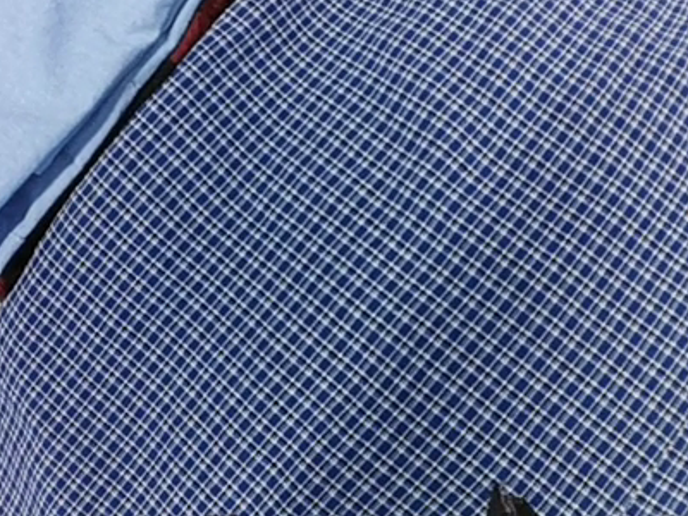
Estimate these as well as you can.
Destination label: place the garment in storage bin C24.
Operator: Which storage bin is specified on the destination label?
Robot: Bin C24
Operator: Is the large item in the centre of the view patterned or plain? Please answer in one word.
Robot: Patterned
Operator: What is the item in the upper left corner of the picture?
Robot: Light blue fabric
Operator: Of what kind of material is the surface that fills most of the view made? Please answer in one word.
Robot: Fabric
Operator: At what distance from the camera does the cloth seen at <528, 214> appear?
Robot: approx. 20.3 cm
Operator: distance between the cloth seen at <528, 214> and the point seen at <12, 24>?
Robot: approx. 22.0 cm
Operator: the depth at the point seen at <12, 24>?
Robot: approx. 20.9 cm
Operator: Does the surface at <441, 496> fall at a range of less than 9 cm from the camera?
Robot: no
